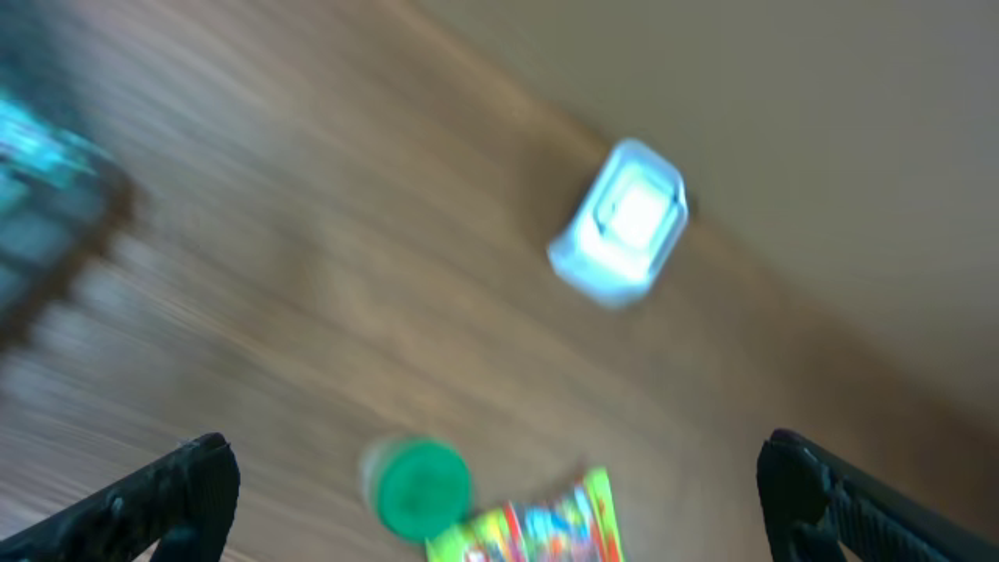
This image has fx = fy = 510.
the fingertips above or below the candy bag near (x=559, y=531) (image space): Above.
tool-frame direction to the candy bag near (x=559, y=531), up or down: Down.
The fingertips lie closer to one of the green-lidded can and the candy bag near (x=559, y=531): the green-lidded can.
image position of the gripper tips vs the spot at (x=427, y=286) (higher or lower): Lower.
